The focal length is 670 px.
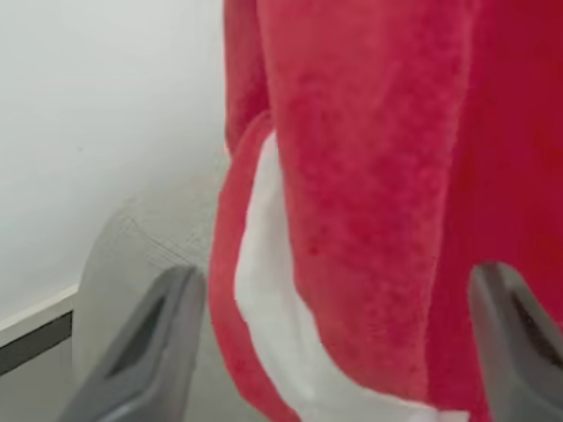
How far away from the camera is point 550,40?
146 mm

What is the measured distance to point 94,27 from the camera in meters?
0.712

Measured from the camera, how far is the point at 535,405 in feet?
0.266

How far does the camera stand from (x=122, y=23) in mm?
738

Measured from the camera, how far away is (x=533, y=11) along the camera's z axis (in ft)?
0.473
